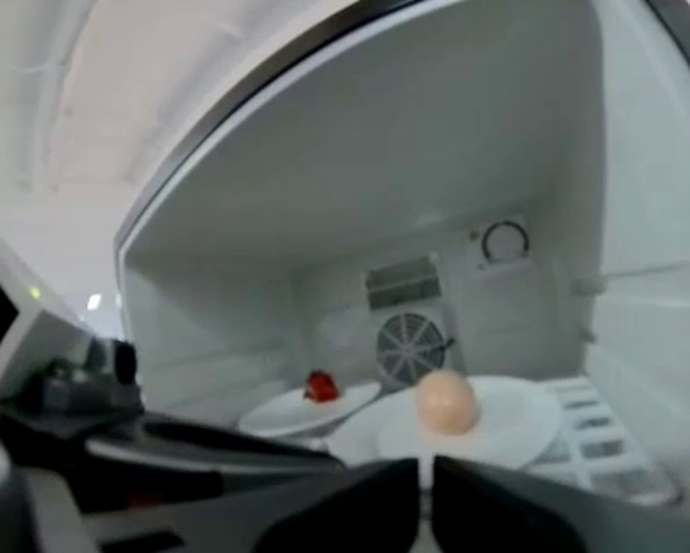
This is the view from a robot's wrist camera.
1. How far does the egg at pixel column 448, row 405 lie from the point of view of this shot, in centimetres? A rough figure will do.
approx. 14 cm
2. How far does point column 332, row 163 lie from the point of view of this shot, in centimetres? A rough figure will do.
approx. 16 cm
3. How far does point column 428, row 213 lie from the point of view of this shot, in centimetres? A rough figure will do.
approx. 24 cm
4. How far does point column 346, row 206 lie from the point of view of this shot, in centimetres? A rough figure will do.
approx. 22 cm
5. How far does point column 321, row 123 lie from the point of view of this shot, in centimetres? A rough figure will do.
approx. 13 cm
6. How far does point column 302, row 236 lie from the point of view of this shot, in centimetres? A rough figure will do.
approx. 27 cm
